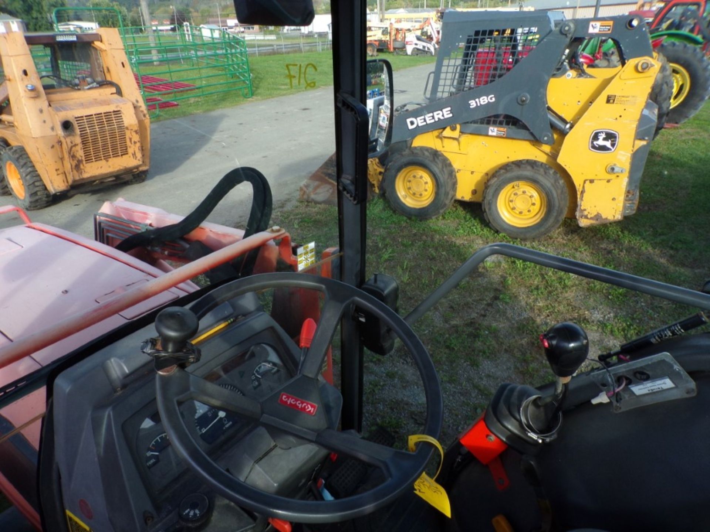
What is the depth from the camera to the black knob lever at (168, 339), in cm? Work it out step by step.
Edges: (169, 307), (169, 369)
Physical span parallel to the image plane: about 12.4 cm
Span in pixels = 369 - 307 = 62 px
Focal length: about 490 px
Depth = focal length * physical span / span in pixels = 490 * 12.4 / 62 = 98.0 cm
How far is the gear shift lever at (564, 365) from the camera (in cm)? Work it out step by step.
Edges: (570, 322), (536, 442)
Physical span parallel to the image plane: about 29.0 cm
Span in pixels = sqrt((570 - 536)^2 + (442 - 322)^2) = 125 px
Depth = focal length * physical span / span in pixels = 490 * 29.0 / 125 = 113.7 cm
